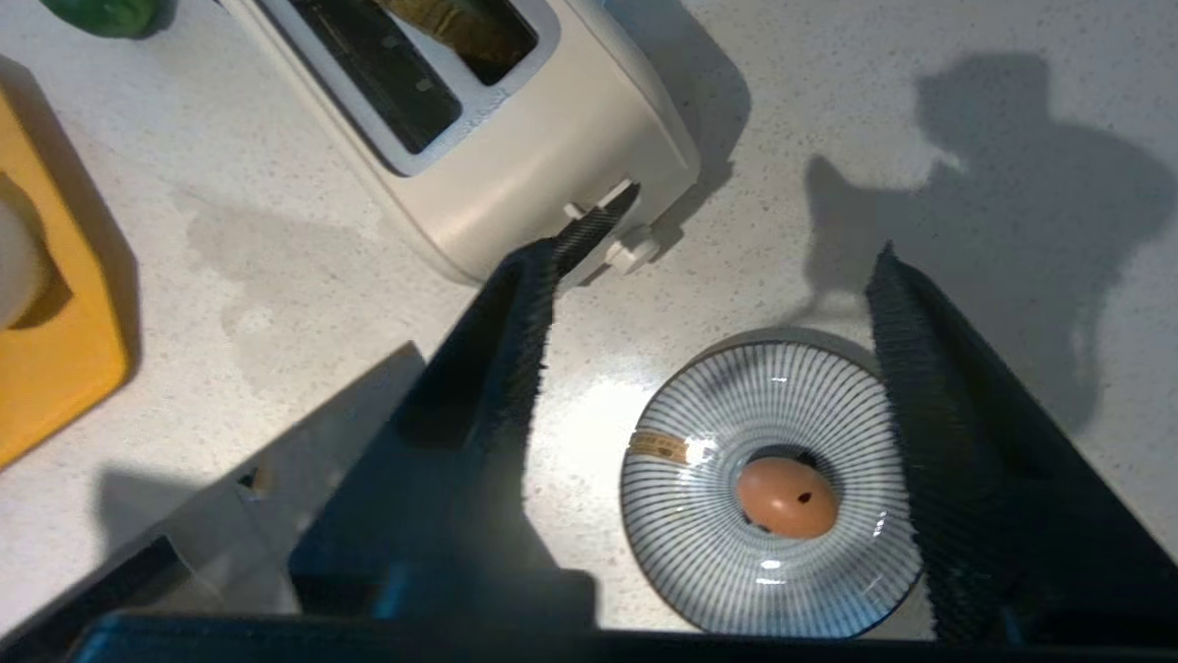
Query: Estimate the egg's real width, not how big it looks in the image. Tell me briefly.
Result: Maybe 5.2 cm.
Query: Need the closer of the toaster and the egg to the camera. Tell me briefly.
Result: The closer one is the toaster.
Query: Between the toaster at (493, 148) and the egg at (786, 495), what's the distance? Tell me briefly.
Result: Looks like 21.9 cm.
